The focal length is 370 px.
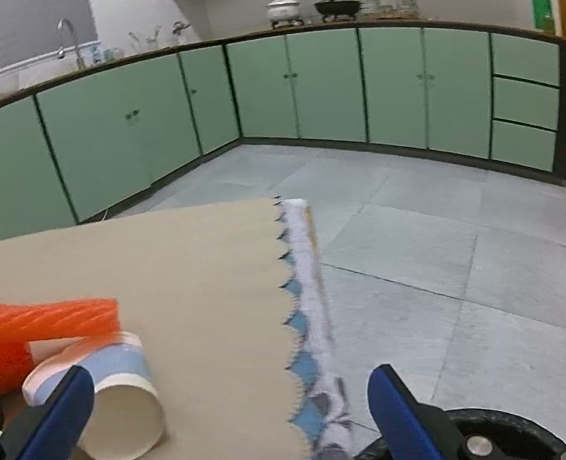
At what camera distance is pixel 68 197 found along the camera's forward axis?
1.543 meters

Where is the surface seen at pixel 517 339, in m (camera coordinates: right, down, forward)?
(0.636, 0.264, 0.806)

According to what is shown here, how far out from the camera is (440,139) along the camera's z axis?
1.878 meters

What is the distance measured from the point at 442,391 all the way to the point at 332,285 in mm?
479

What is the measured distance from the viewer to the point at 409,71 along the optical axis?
178.3cm

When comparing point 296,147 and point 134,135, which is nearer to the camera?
point 134,135

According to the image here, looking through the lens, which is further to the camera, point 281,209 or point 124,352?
point 281,209

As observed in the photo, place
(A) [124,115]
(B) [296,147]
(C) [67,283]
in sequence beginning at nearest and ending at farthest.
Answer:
1. (C) [67,283]
2. (A) [124,115]
3. (B) [296,147]

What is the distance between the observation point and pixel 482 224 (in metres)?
1.317

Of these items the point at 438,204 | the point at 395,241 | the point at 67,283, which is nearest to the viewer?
the point at 67,283

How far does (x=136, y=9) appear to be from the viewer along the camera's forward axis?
85.32 inches

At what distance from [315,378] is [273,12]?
2.499m

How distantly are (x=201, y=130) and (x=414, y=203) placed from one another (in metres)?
1.385

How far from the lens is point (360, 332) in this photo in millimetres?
919

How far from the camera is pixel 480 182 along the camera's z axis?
5.413 feet

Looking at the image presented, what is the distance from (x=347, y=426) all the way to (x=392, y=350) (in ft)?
2.445

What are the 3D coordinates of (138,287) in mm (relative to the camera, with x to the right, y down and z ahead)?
(-125, 49, 300)

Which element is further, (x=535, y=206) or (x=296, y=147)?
(x=296, y=147)

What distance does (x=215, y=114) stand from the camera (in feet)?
7.616

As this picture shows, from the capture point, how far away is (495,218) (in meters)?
1.349

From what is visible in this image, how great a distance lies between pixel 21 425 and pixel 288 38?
2316 mm

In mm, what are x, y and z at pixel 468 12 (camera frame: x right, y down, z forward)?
(1205, -1388, 1816)

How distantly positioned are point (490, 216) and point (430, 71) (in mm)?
849
